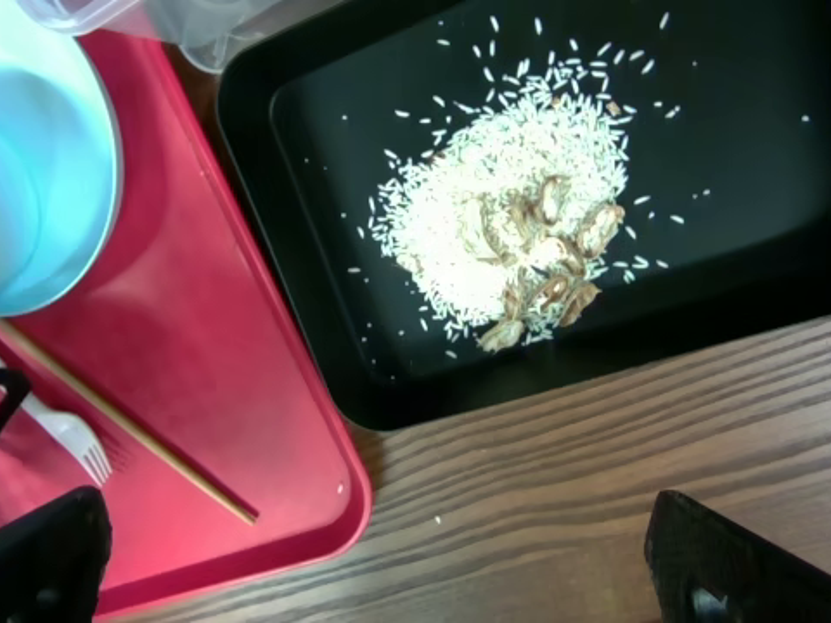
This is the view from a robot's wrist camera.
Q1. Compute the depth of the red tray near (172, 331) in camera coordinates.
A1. 32.6 cm

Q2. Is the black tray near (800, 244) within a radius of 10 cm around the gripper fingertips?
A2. no

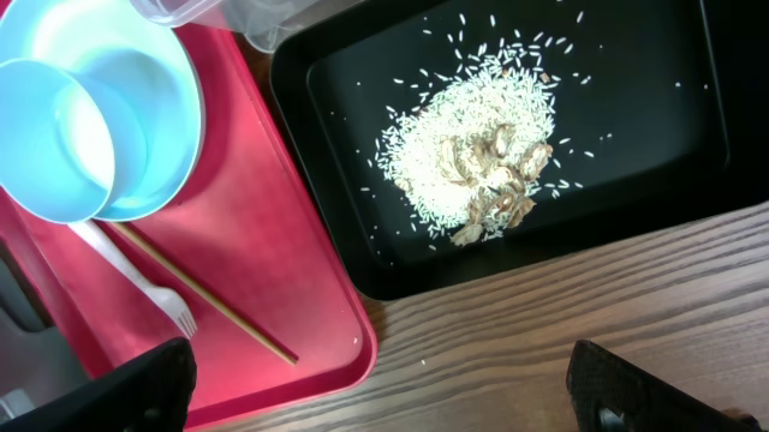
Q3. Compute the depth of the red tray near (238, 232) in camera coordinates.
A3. 32.7 cm

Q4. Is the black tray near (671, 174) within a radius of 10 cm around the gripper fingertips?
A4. no

